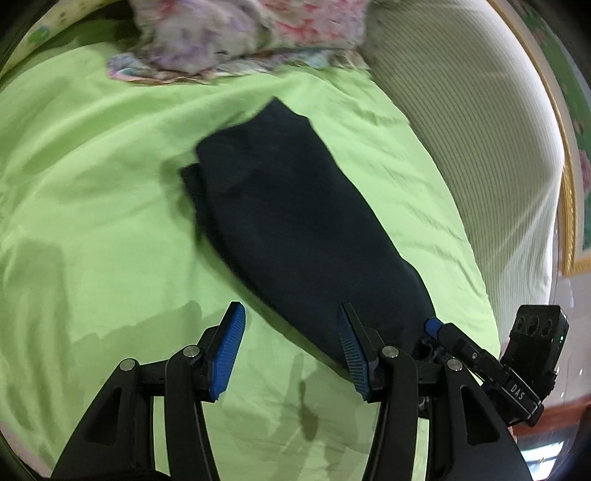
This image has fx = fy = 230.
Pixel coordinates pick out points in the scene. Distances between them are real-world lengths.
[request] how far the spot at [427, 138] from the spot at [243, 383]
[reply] 53.3 cm.
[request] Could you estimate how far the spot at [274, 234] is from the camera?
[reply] 16.8 cm.
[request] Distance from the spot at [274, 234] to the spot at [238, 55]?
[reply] 22.9 cm.
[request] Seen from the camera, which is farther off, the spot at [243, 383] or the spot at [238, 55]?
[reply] The spot at [238, 55].
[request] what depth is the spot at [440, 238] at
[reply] 33.2 cm.
